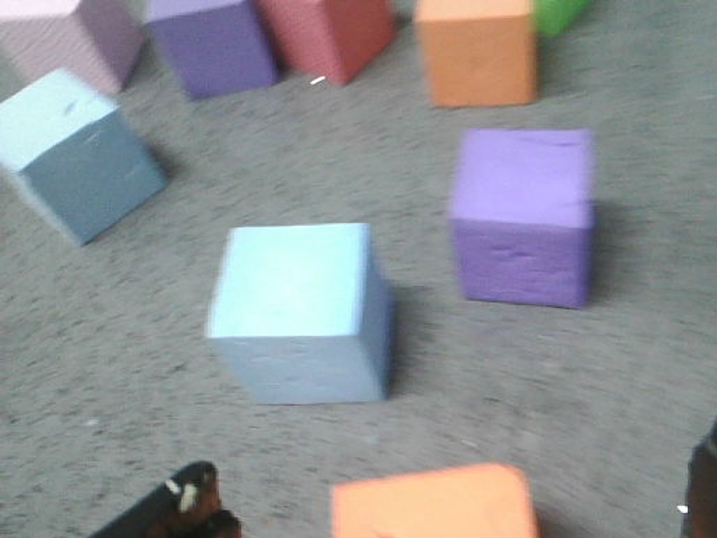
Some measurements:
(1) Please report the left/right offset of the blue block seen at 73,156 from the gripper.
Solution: left by 0.197 m
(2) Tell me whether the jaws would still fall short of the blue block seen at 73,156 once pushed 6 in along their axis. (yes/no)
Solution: yes
